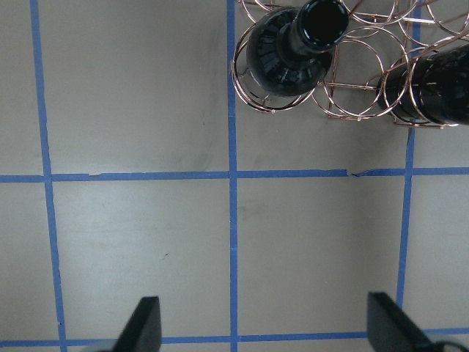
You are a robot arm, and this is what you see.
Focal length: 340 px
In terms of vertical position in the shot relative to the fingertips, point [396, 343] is further down.
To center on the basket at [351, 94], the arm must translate right.
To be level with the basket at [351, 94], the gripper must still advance 29.1 centimeters.
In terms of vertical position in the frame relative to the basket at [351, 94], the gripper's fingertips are further down.
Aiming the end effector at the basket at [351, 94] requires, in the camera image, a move up.
